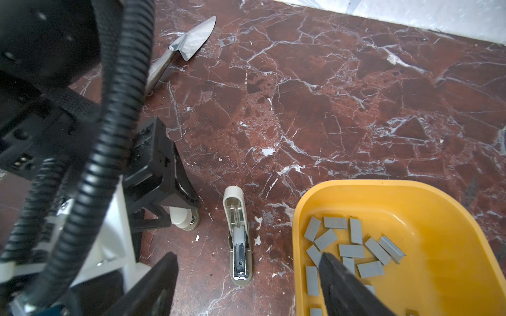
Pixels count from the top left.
Operator: Does the gripper overshoot the small flat grey staples with its fingertips when it advances 0.05 m in its pointing direction? Answer yes or no.
Robot: no
Operator: Which direction, right or left, takes the gripper closer to the yellow plastic tray seen at 356,182?
Robot: right
Operator: Should the small flat grey staples go down or up in the frame in order to reach the yellow plastic tray seen at 356,182?
Robot: up
